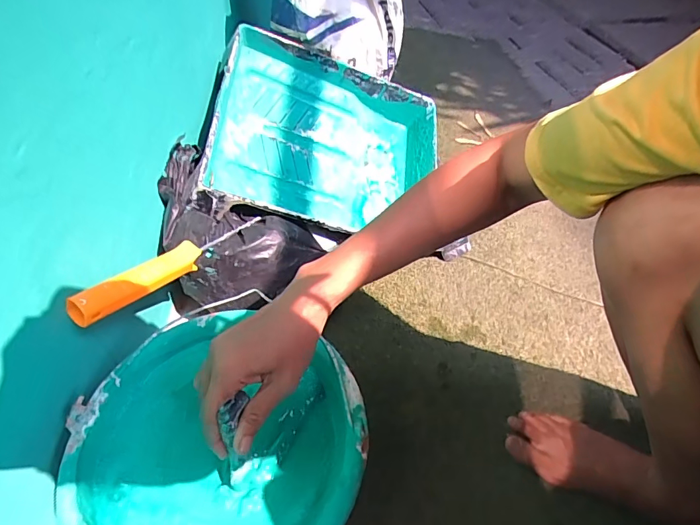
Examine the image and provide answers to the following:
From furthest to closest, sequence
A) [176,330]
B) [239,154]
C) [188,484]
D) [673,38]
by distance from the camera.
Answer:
[673,38], [239,154], [176,330], [188,484]

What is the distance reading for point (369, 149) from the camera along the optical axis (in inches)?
28.52

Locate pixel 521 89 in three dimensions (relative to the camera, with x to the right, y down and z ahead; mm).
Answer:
(474, -479, 1183)

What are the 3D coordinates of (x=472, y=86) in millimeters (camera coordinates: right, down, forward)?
(344, -492, 1196)

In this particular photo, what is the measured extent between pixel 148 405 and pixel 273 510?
0.491 feet

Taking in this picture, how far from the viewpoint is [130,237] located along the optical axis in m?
0.49

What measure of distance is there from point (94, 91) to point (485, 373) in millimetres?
561

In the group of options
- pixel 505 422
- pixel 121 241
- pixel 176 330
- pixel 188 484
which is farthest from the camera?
pixel 505 422

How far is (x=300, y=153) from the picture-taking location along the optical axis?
64.4 centimetres

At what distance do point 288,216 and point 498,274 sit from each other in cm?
36.4

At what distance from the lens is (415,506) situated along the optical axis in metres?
0.46

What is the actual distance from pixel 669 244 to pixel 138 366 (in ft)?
1.40

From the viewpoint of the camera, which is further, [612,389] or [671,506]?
[612,389]

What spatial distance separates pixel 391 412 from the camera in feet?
1.76

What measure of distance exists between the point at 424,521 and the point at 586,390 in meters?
0.29

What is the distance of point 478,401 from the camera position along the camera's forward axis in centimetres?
55.6

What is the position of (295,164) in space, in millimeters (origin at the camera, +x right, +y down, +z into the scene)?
(-81, -146, 634)

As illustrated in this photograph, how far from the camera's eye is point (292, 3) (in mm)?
634

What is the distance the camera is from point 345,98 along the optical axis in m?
0.72

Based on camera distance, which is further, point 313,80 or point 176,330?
point 313,80

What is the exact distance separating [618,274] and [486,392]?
343mm

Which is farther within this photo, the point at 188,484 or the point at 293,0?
the point at 293,0

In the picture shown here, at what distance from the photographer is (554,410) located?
0.56m
